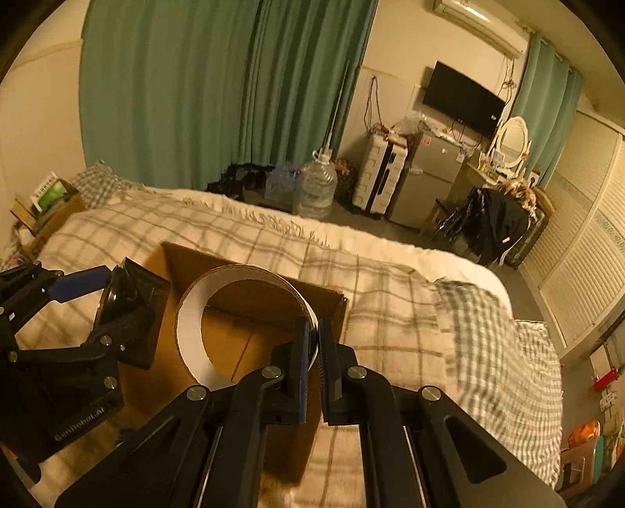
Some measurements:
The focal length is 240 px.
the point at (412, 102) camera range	1.536 m
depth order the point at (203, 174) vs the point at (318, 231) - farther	the point at (203, 174)
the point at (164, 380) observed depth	0.220 m
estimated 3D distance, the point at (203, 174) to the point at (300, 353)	1.826 m
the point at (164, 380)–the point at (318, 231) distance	0.468 m
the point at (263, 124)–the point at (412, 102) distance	1.315 m
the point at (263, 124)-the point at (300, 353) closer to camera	the point at (300, 353)
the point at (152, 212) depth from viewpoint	0.378 m
